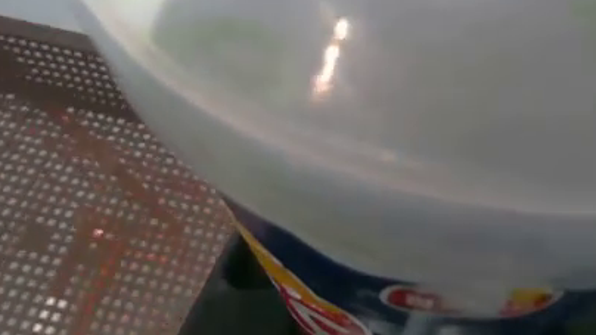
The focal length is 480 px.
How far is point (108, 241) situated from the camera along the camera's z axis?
464 mm

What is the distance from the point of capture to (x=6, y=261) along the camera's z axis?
45.8 centimetres

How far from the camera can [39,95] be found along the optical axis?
51.1cm

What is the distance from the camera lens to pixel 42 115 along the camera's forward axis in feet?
1.678
